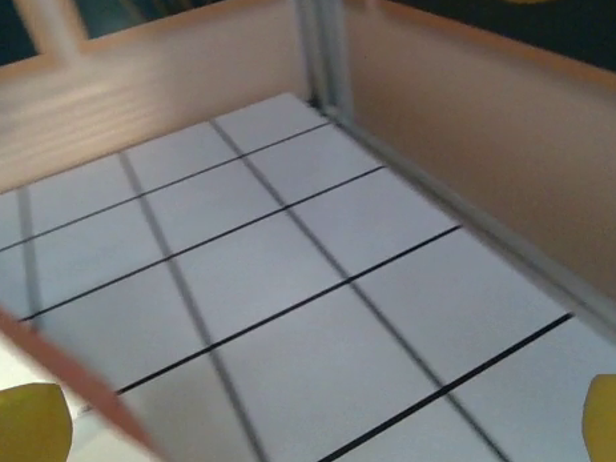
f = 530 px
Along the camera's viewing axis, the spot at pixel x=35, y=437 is 8.5 cm out.
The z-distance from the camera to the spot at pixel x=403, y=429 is 26.9 cm.
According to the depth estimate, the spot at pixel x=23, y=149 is 50.6 cm from the camera.
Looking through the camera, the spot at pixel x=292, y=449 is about 27.0 cm away.
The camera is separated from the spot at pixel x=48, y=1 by 45.4 cm.
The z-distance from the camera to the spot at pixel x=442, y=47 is 42.1 cm.
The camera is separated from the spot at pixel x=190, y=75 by 54.6 cm.
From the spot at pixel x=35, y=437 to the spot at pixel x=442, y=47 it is 41.2 cm.
